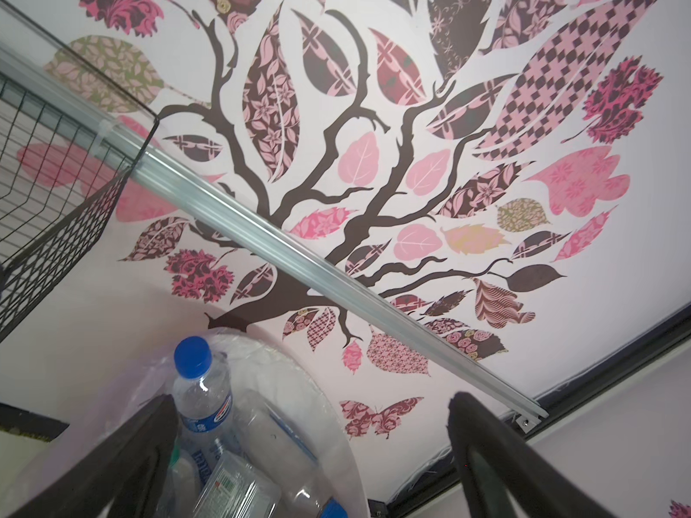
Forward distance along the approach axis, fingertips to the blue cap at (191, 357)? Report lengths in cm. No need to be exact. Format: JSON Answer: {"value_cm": 13}
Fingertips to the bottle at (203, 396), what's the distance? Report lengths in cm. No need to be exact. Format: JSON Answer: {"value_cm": 23}
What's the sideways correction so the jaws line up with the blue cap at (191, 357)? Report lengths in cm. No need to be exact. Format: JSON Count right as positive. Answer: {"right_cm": -10}
